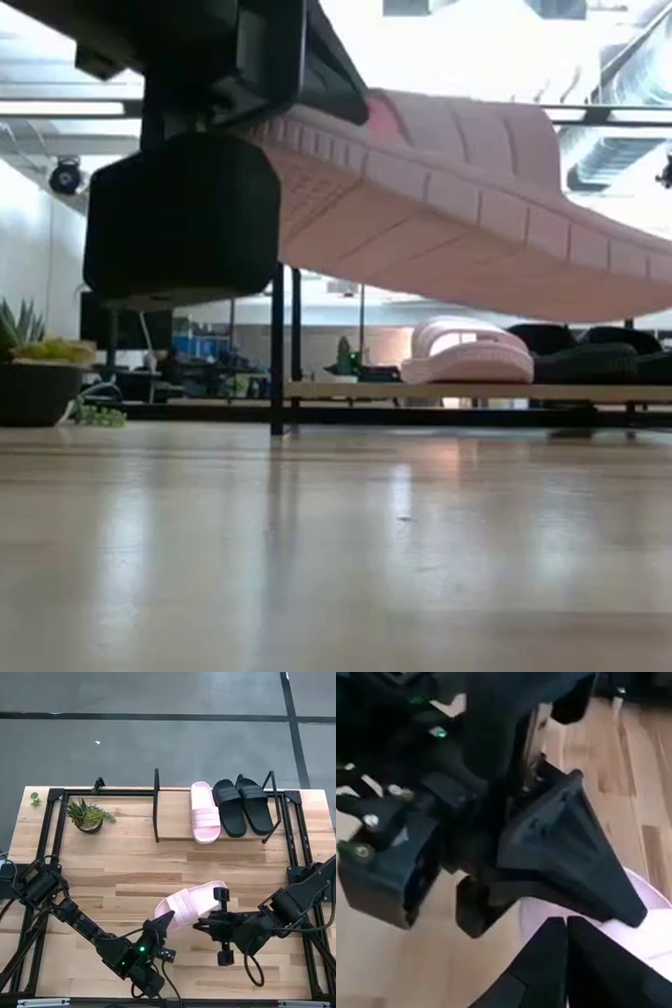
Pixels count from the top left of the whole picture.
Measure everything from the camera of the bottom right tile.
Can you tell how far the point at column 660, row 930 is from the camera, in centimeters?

It's about 20.3 cm away.

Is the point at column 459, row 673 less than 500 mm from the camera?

yes

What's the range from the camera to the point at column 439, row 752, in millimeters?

Looks like 192 mm.

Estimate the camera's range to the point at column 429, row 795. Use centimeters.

It's about 19.2 cm away.

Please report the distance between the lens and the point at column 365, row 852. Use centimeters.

Approximately 18.3 cm.

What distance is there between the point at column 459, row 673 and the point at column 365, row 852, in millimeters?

They're about 90 mm apart.

